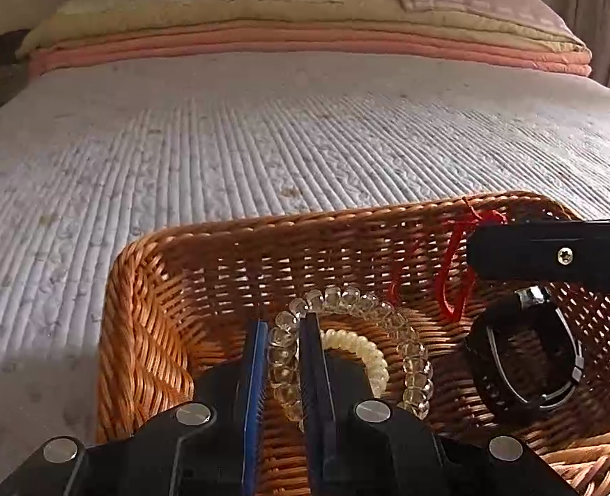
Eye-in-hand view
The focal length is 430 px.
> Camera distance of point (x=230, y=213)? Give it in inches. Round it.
14
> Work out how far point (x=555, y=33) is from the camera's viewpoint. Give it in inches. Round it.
44
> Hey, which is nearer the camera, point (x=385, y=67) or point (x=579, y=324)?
point (x=579, y=324)
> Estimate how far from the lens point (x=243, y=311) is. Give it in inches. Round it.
9
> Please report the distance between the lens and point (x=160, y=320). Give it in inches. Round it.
8
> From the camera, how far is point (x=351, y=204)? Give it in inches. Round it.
15
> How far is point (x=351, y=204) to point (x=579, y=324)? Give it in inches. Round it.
9
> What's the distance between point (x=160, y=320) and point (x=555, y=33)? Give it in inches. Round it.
58
